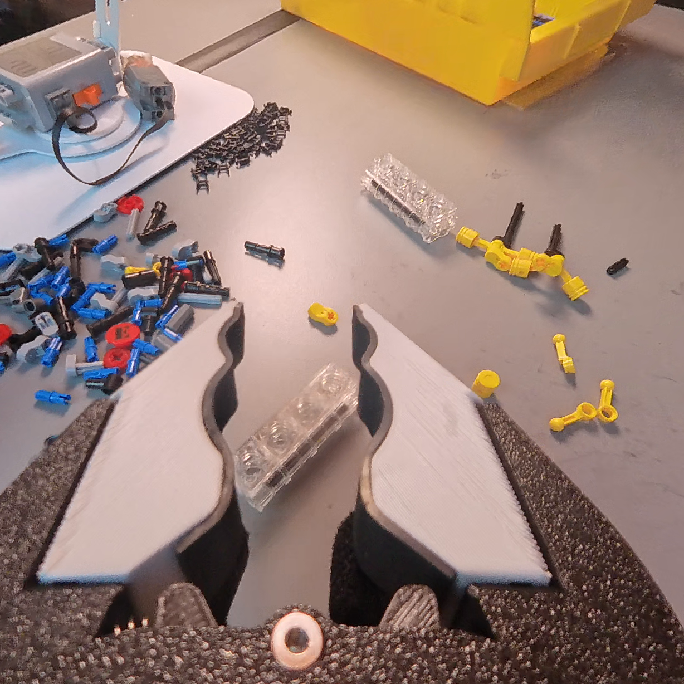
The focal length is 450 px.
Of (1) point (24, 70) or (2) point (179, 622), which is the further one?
(1) point (24, 70)

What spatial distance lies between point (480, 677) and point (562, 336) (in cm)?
21.2

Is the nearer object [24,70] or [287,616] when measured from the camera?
[287,616]

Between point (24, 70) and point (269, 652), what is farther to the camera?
point (24, 70)

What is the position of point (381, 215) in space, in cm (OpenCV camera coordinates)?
(2.3, -7.9, 29.0)

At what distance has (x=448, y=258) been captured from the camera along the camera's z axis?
272 mm

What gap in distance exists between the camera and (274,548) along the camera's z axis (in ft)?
0.55

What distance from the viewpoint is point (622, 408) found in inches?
8.62

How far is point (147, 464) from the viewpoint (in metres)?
0.08

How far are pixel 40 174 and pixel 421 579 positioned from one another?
33.4 centimetres

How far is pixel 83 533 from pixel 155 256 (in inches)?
8.07

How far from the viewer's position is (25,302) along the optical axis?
8.43 inches

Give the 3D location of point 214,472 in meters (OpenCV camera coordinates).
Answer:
(-0.023, 0.023, 0.076)

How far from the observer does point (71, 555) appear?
0.200 ft

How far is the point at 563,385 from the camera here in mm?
224

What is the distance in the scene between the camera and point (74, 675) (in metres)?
0.04

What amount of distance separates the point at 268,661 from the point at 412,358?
73mm
